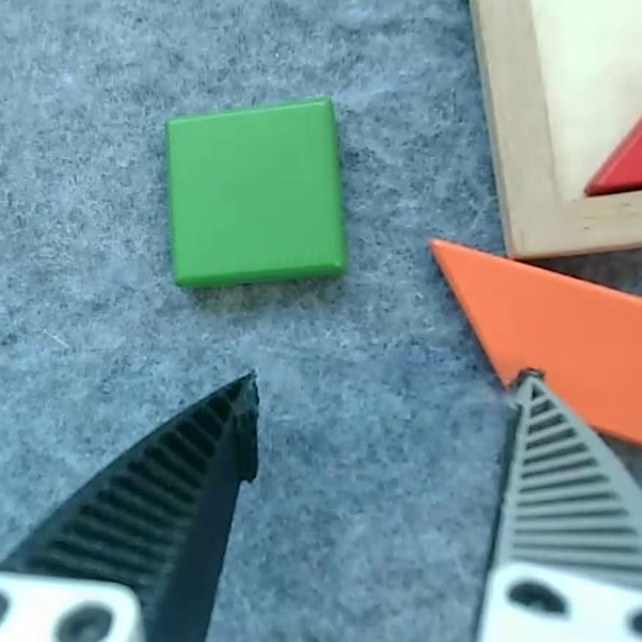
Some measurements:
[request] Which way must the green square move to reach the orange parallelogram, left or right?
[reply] right
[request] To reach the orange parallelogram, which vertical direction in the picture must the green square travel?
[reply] down
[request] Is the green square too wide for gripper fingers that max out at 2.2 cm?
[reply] Yep.
